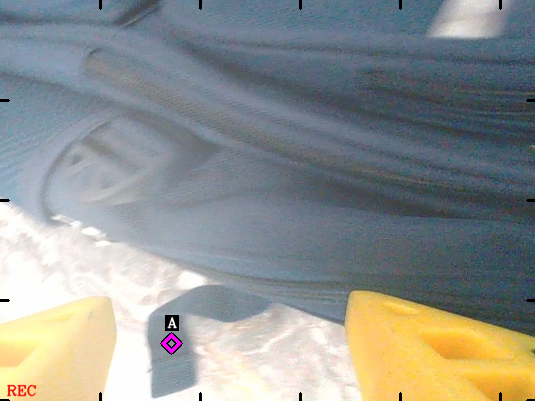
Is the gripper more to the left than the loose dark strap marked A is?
No.

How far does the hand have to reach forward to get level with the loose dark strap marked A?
0.077m.

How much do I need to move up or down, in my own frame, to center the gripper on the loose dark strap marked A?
Down 0.107m.

